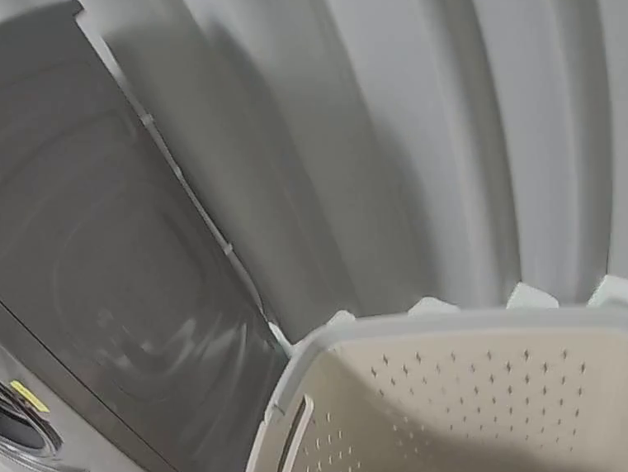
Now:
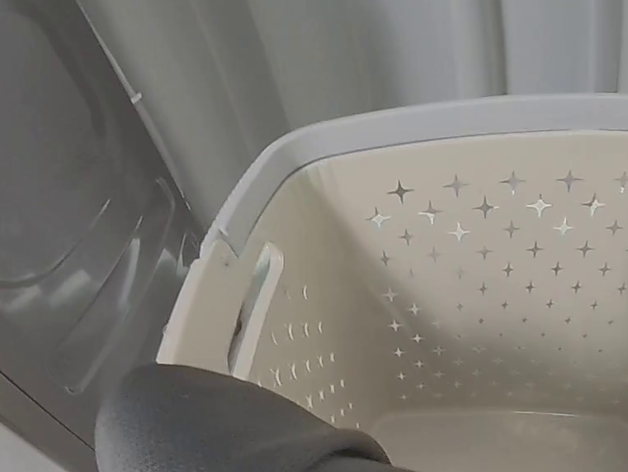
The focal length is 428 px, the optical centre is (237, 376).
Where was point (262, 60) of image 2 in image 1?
[319, 210]
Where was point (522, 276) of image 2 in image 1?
[472, 404]
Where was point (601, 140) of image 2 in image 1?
[506, 336]
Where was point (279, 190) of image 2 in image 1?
[311, 363]
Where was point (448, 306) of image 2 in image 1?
[427, 417]
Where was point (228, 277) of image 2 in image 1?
[280, 425]
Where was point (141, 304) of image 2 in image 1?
[233, 399]
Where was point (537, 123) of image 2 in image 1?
[465, 326]
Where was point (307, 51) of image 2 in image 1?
[353, 201]
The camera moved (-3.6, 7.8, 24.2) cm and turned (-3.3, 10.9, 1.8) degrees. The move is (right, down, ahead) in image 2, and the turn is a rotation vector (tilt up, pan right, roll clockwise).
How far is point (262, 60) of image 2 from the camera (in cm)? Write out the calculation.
Match in image 1: (319, 210)
Lens distortion: too large to triangulate
Depth ≈ 49.8 cm
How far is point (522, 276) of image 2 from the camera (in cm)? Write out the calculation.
Match in image 1: (472, 404)
Lens distortion: too large to triangulate
Depth ≈ 30.3 cm
